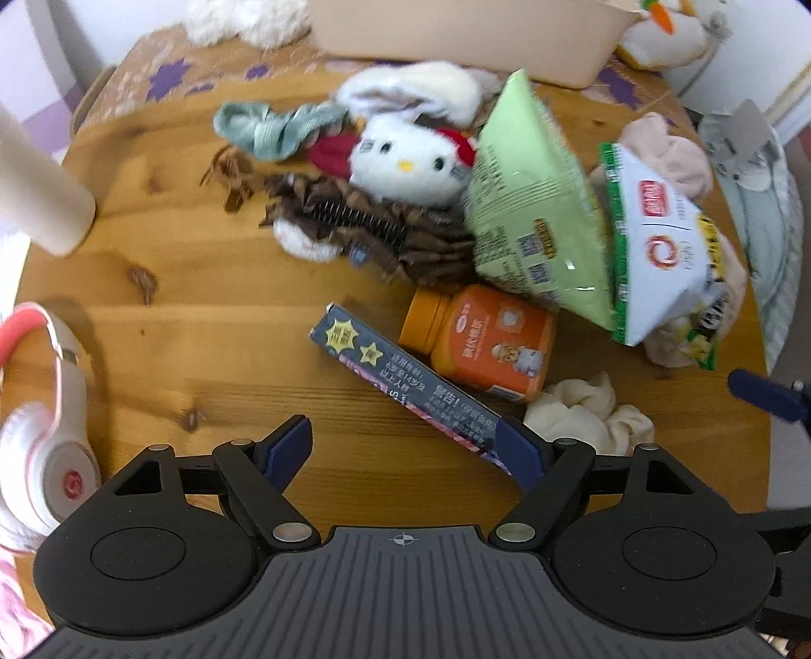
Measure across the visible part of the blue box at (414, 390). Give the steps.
Actual size ≈ 2.5 cm
Edge pixels: (404, 406), (430, 369)
Size in the image = √((430 − 404)² + (406 − 369)²) = 45 px
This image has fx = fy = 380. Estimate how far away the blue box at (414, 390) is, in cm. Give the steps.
Depth = focal length × actual size / size in the image = 380 × 2.5 / 45 = 21.1 cm
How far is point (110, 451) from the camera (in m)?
0.204
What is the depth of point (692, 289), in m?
0.137
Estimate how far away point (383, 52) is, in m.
0.286
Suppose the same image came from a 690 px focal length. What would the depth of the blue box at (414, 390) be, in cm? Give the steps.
Depth = focal length × actual size / size in the image = 690 × 2.5 / 45 = 38.3 cm
